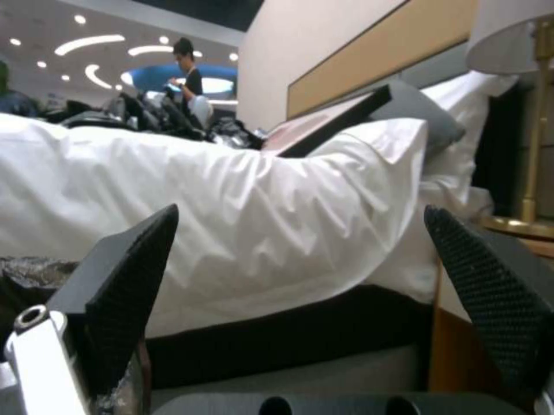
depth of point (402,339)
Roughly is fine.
73 centimeters
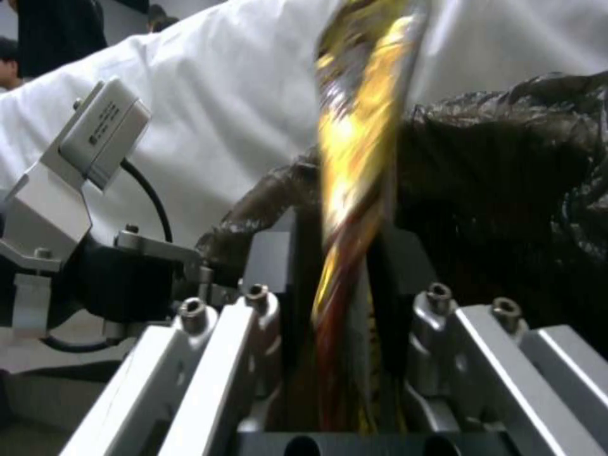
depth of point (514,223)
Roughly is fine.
14 centimeters
